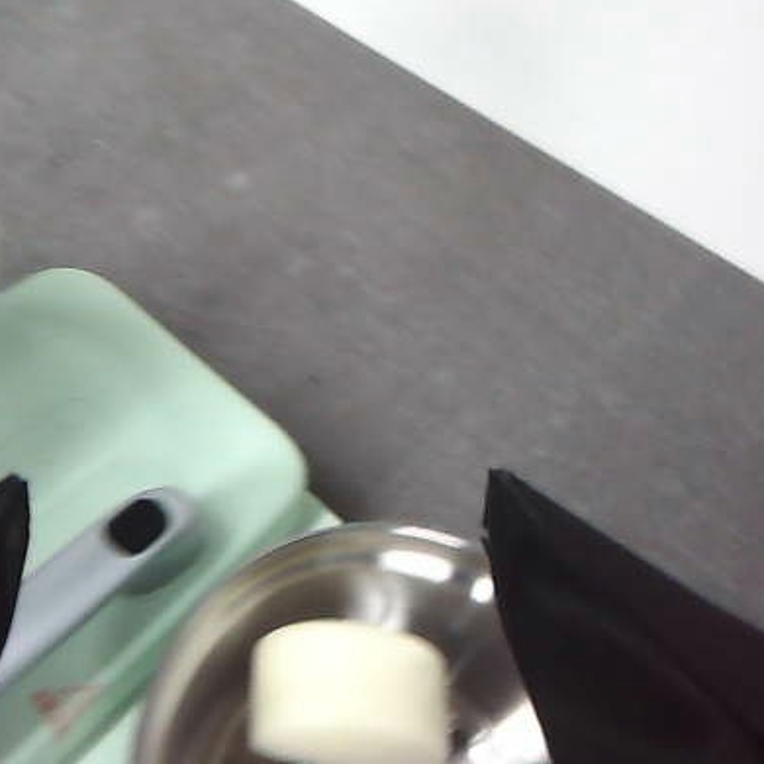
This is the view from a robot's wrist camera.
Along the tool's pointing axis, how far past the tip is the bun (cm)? The forward offset of the bun from the gripper's fingertips along the approach axis is 10.0 cm.
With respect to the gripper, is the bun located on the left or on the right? To line up with the bun, the gripper must shift right.
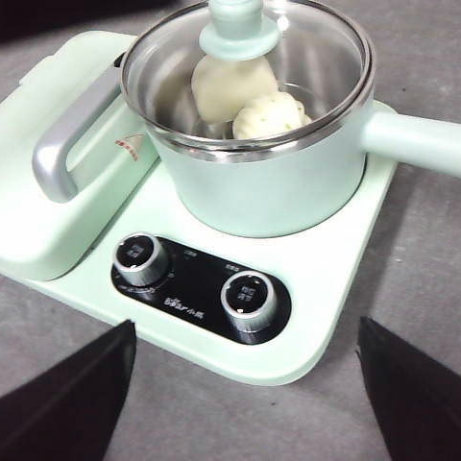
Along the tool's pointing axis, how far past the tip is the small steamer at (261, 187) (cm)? The forward offset of the small steamer at (261, 187) from the gripper's fingertips along the approach axis is 15.2 cm.
